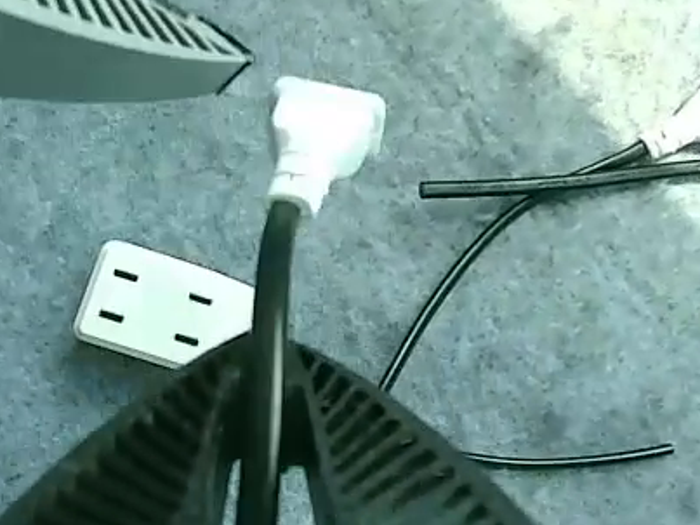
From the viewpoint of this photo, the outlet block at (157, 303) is nine inches away.
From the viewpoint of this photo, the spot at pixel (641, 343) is ten inches away.
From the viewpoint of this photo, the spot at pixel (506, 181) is ten inches away.
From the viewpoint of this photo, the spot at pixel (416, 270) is ten inches away.
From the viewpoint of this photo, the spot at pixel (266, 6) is ten inches away.
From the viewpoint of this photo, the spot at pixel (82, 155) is nine inches away.
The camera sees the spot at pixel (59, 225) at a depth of nine inches.
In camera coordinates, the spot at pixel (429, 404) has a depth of ten inches.
